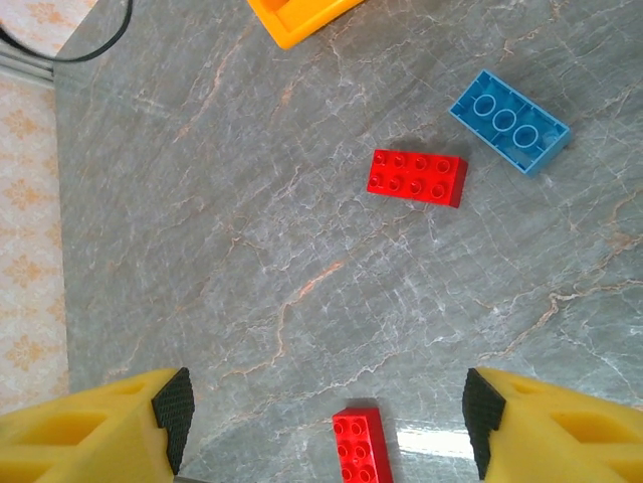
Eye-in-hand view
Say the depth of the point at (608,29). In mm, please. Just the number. 220
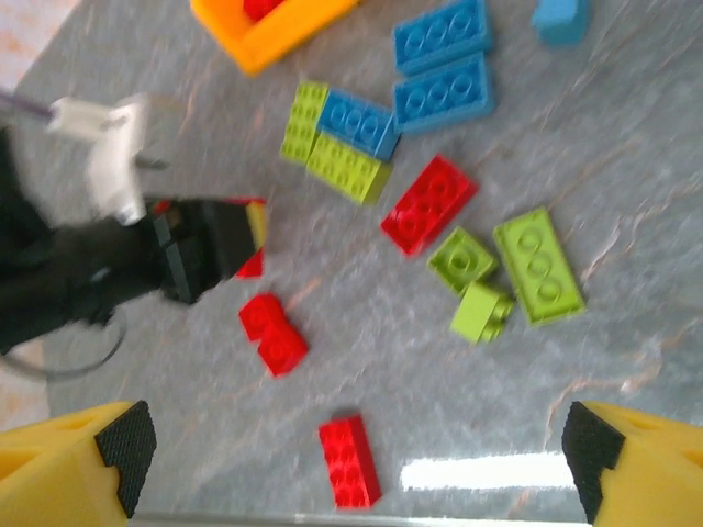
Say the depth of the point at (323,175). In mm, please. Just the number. 334
